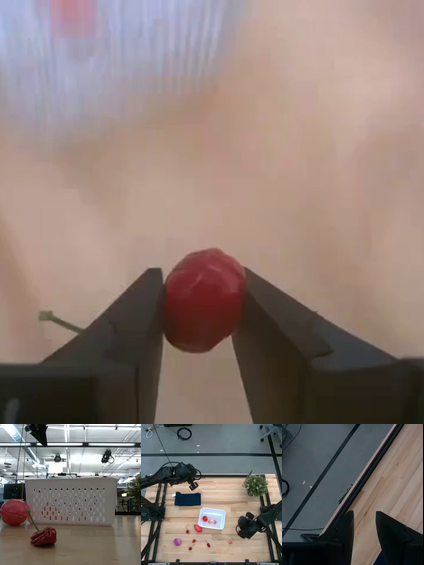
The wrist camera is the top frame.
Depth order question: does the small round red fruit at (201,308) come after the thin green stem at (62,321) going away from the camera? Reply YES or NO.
NO

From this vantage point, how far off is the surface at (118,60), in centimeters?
approximately 21.3 centimeters

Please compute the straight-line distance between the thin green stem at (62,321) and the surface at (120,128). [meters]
approximately 0.105 meters

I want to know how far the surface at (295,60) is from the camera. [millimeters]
approximately 227 millimeters

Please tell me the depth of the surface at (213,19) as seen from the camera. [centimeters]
approximately 22.7 centimeters

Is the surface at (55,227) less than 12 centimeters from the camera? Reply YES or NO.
NO

